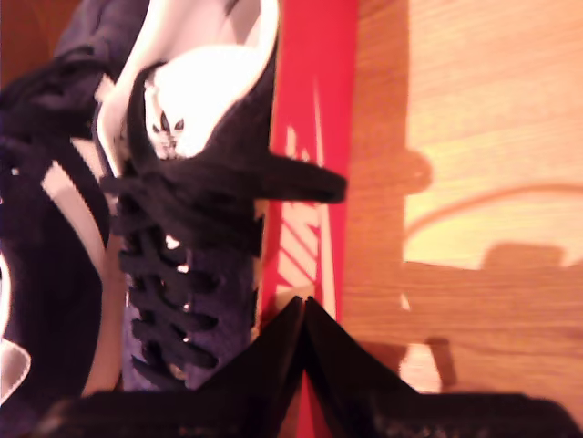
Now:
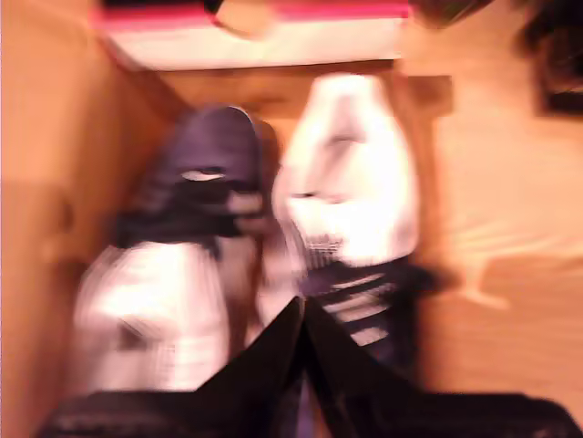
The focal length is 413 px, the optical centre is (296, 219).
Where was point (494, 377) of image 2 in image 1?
out of view
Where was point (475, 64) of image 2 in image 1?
out of view
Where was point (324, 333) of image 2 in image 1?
on the gripper
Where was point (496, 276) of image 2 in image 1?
out of view
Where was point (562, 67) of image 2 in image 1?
out of view
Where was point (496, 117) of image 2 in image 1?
out of view
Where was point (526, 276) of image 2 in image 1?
out of view
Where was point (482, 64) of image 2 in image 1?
out of view
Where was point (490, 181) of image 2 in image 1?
out of view
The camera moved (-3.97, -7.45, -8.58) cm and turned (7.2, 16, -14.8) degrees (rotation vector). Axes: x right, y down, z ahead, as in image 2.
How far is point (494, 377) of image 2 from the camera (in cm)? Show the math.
Same point in image 1: out of view, so can't triangulate
Estimated depth ≈ 27.9 cm
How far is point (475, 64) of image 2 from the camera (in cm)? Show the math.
Same point in image 1: out of view, so can't triangulate
Estimated depth ≈ 37.1 cm
